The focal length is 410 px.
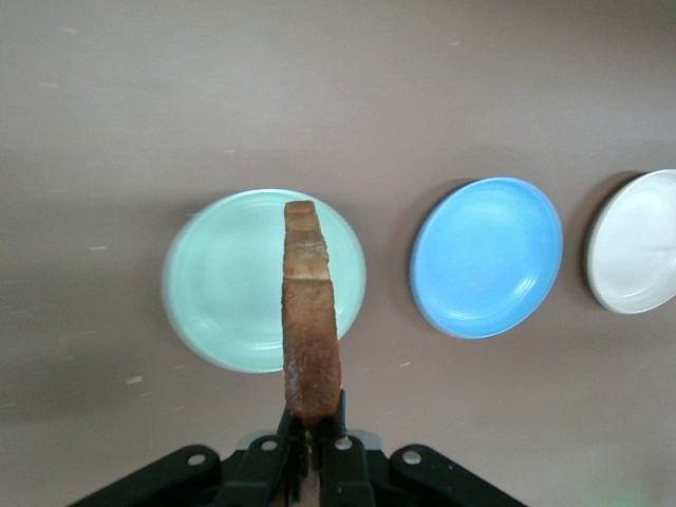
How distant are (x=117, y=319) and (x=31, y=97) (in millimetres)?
219

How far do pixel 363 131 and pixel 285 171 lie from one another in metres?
0.094

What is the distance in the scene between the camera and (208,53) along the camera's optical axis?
14.96 inches

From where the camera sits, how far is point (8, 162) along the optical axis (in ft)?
1.193

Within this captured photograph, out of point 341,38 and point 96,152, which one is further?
point 341,38

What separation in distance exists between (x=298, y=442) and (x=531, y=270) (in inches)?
18.49

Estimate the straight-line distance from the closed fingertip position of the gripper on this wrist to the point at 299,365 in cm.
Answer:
4.8

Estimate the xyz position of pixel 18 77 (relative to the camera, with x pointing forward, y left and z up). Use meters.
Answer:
(0.350, 0.278, 0.155)

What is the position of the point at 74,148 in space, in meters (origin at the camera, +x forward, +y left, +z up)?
(0.373, 0.246, 0.101)

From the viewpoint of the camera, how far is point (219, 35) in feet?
1.241

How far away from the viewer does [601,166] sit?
52.0 centimetres

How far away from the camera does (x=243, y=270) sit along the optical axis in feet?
1.432

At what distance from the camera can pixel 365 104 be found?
42.9 centimetres

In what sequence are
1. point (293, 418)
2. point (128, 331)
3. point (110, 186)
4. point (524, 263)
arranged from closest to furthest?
point (293, 418) < point (110, 186) < point (128, 331) < point (524, 263)

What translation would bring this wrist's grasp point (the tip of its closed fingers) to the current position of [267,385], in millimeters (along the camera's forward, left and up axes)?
(323, 77, -89)

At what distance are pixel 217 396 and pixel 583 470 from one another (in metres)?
0.612

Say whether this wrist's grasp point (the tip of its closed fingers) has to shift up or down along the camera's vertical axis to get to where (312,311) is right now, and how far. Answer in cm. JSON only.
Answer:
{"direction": "up", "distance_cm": 4.6}

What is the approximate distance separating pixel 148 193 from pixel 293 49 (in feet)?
0.657

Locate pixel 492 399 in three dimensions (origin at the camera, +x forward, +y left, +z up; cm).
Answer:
(58.2, -21.6, -20.3)

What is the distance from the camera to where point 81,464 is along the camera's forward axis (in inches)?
17.92

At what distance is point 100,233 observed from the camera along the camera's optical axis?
0.398 m

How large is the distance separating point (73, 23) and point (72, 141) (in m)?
0.098

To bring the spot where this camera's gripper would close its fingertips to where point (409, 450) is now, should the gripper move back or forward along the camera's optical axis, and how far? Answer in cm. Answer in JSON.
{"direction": "back", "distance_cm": 5.4}

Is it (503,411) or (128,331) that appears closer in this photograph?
(128,331)

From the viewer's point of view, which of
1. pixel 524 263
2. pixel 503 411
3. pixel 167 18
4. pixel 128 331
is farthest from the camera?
pixel 503 411

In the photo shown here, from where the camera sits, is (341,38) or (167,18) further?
(341,38)

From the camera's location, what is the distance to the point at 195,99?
15.27 inches
